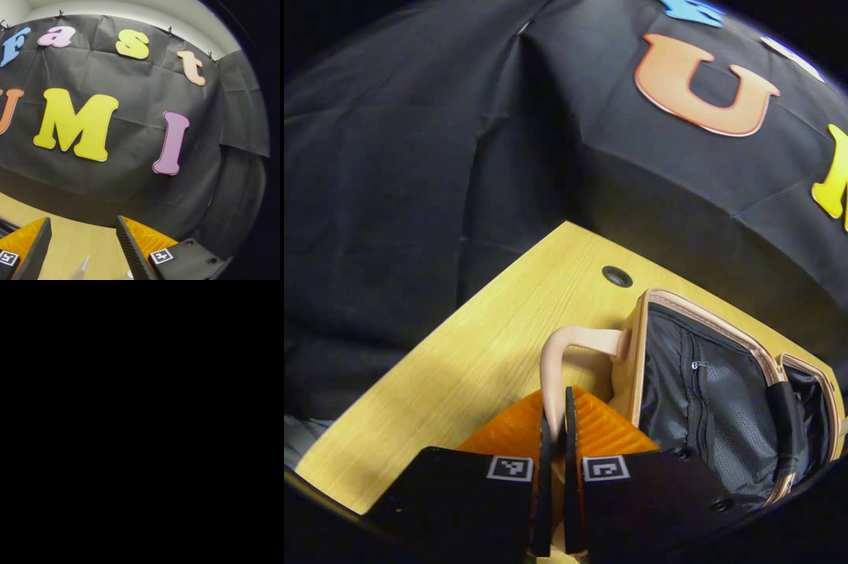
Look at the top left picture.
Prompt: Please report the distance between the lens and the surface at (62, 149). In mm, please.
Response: 644 millimetres

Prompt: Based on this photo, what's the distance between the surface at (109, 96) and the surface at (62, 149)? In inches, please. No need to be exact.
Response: 13 inches

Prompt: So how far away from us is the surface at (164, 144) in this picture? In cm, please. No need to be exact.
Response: 71 centimetres

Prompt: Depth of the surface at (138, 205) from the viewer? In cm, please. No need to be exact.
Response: 71 centimetres

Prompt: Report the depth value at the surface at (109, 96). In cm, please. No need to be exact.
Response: 68 centimetres

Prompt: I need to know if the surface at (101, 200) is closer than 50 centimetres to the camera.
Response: no

